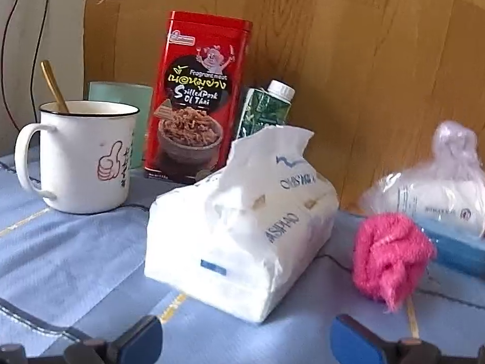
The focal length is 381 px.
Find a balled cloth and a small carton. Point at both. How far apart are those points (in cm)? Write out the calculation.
Balled cloth: pixel (391, 258), depth ≈ 24.0 cm
Small carton: pixel (266, 112), depth ≈ 36.8 cm
Offset across the image ≈ 15.8 cm
Depth offset = 36.8 - 24.0 = 12.8 cm
Distance = sqrt(offset across the image^2 + depth offset^2) = sqrt(15.8^2 + 12.8^2) = 20.3 cm
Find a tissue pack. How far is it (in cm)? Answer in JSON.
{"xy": [243, 235], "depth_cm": 20.1}
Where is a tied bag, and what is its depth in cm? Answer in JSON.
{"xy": [442, 194], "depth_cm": 38.5}
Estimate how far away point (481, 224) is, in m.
0.37
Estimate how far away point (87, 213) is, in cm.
29.1
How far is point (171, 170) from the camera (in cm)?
39.6
